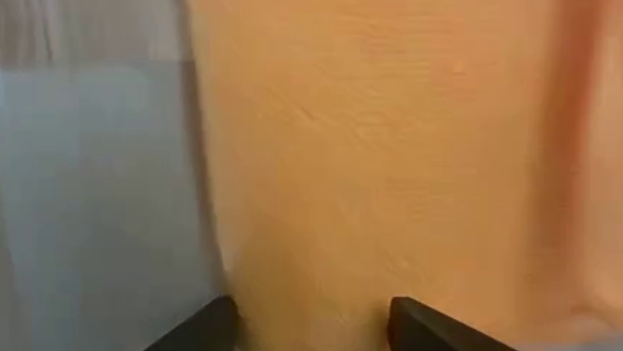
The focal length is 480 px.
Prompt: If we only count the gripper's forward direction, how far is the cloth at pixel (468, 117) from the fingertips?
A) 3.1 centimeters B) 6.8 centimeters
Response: A

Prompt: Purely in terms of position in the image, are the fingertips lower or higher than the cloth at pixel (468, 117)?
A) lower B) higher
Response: A

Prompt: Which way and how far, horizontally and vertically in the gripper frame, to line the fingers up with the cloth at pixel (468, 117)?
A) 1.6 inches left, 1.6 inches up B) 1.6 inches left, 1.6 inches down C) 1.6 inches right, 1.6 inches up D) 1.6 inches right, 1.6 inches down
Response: C

